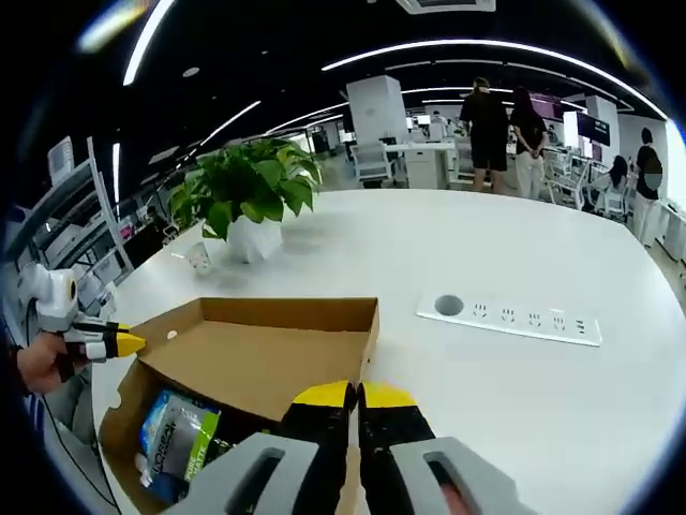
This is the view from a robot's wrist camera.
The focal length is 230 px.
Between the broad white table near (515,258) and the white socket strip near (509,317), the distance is 16 centimeters.
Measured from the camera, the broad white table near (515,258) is 35 centimeters away.
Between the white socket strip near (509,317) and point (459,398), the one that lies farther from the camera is the white socket strip near (509,317).
